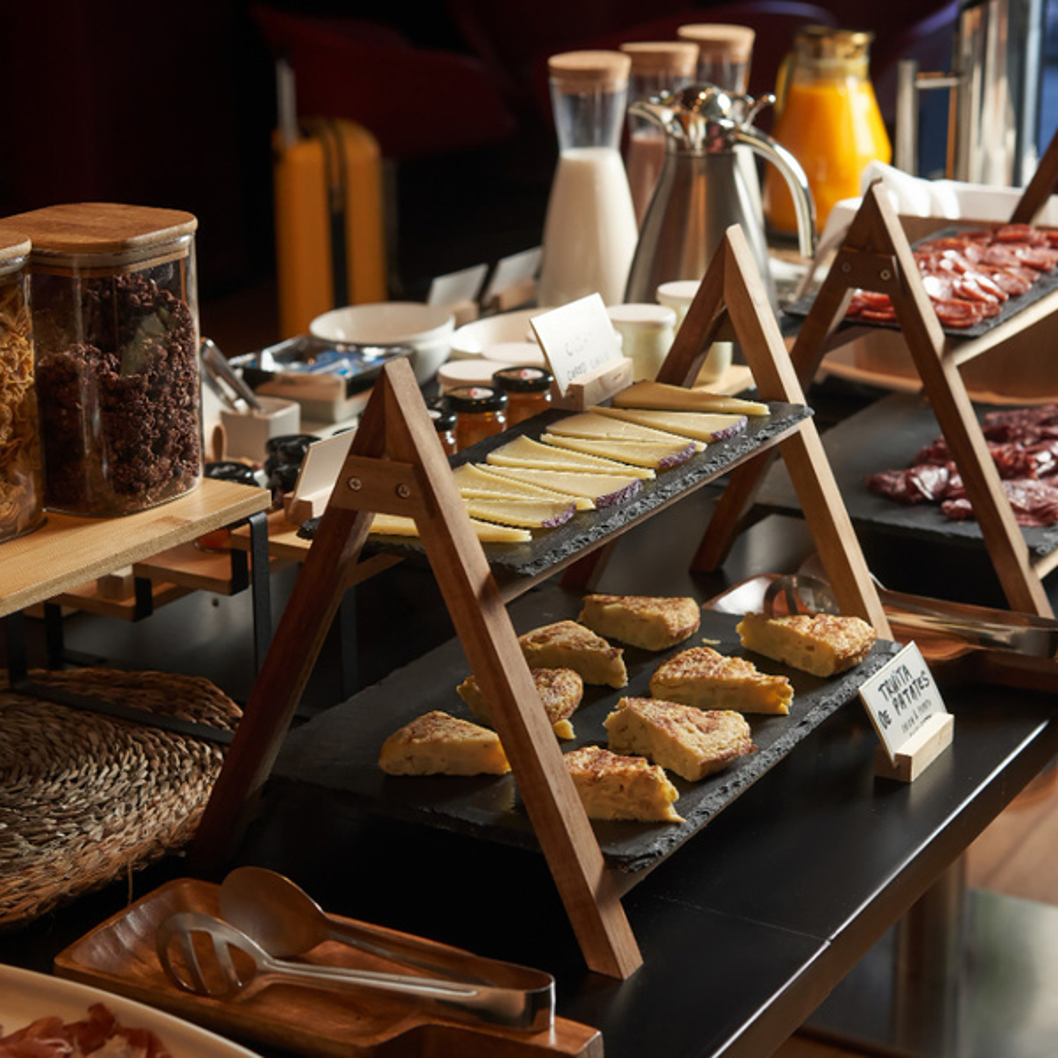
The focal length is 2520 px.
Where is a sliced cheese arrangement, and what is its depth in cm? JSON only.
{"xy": [589, 461], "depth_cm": 172.7}
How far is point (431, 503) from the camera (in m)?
1.50
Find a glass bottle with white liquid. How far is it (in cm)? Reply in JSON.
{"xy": [588, 182], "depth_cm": 257.9}
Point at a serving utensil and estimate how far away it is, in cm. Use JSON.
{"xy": [253, 968], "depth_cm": 149.5}
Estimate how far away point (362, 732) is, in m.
1.70
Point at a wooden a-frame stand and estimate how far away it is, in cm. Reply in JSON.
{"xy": [478, 603], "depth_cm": 150.4}
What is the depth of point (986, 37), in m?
2.92
